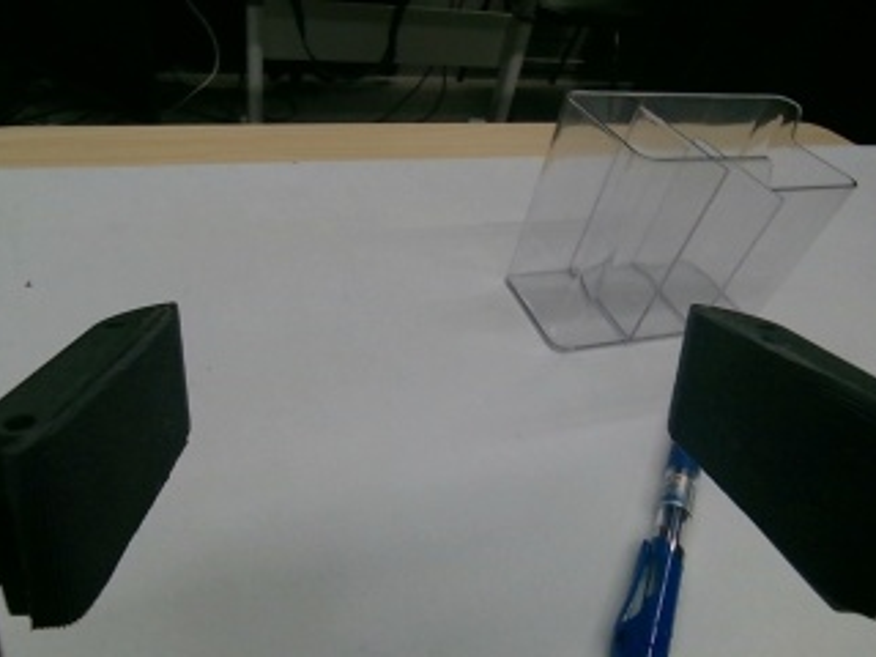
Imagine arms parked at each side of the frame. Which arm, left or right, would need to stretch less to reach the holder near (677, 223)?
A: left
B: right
B: right
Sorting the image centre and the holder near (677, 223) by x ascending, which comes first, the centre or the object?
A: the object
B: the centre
B: the centre
